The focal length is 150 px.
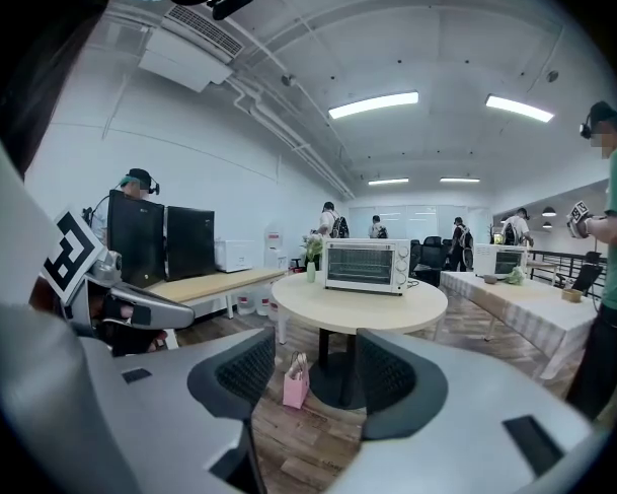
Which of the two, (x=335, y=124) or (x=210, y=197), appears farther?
(x=335, y=124)

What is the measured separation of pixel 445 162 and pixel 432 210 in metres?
1.867

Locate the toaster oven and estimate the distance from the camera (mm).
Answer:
(366, 268), 771 mm

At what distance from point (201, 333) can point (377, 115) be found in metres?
5.208

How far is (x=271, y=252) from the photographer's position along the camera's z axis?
2.770 meters

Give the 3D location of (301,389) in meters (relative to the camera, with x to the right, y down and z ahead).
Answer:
(-0.050, 0.870, 0.742)

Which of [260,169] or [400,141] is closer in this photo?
[260,169]

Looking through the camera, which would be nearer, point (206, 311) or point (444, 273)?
point (444, 273)

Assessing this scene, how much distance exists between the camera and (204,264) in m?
1.121

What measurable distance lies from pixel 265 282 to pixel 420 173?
655.0cm

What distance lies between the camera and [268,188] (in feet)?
9.182

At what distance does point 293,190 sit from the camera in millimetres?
3446

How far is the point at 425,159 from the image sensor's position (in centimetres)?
426.7

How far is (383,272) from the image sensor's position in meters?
0.735

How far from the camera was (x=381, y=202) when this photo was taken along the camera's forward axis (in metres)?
5.504

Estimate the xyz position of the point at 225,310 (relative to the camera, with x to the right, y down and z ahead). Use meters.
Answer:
(-1.293, 0.981, 2.131)

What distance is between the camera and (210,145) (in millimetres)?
1727

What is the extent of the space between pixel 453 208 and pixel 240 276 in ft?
21.943
